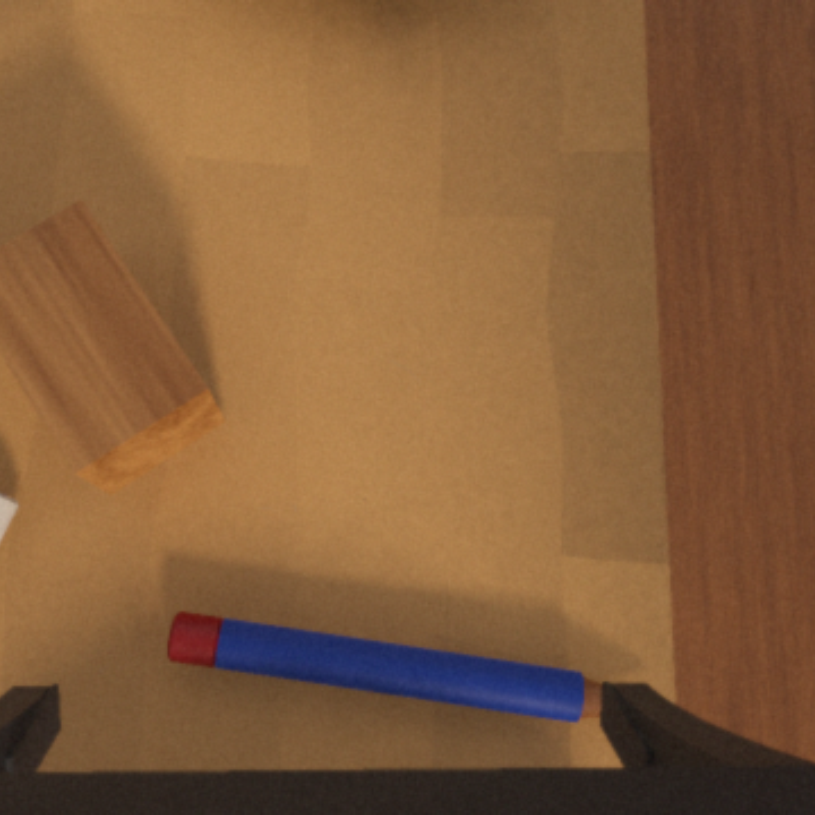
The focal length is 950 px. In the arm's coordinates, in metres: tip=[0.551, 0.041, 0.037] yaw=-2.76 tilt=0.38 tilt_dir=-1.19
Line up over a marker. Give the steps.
Marker: pixel (383, 666)
Where the gripper would land: (333, 678)
Error right in the image ≈ 0.013 m
Error up in the image ≈ 0.003 m
Image right, in the arm's axes = (cos(yaw), sin(yaw)) = (cos(-2.76), sin(-2.76)) = (-0.928, -0.372)
Image up, in the arm's axes = (-sin(yaw), cos(yaw)) = (0.372, -0.928)
Move = error right × image right + error up × image up = 0.013 × (-0.928, -0.372) + 0.003 × (0.372, -0.928) = (-0.011, -0.008) m
Target = tip + move = (0.551, 0.041) + (-0.011, -0.008) = (0.540, 0.033) m
Length of the move = √((-0.011)² + (-0.008)²) = 0.014 m
Lined up before moving (within 0.02 m)? 0.014 < 0.02, so yes
